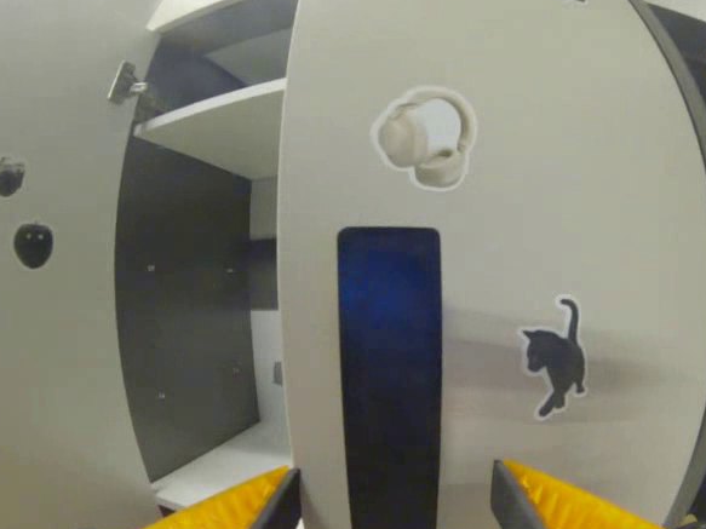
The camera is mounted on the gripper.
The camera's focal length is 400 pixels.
the point at (81, 251)-to-point at (228, 128) depth gap (centimetres): 10
the point at (267, 174) depth estimate (centimetres): 55
measured depth of the point at (679, 260) (centimetres): 15
